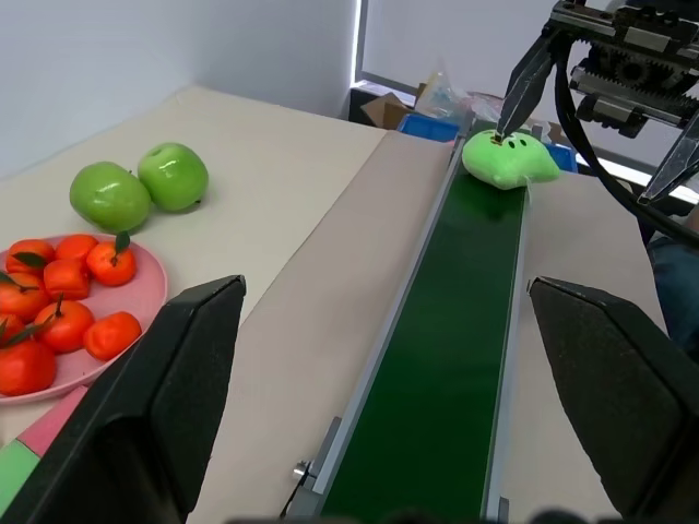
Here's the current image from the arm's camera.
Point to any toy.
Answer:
(507,158)
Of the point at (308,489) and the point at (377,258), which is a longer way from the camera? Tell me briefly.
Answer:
My answer is the point at (377,258).
